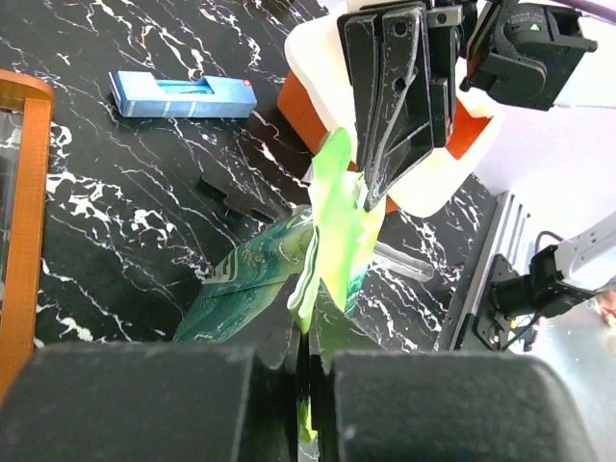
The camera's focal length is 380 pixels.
- approach-axis distance from the gripper tips to the blue box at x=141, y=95: 286mm
- the blue box horizontal side vs hand: left
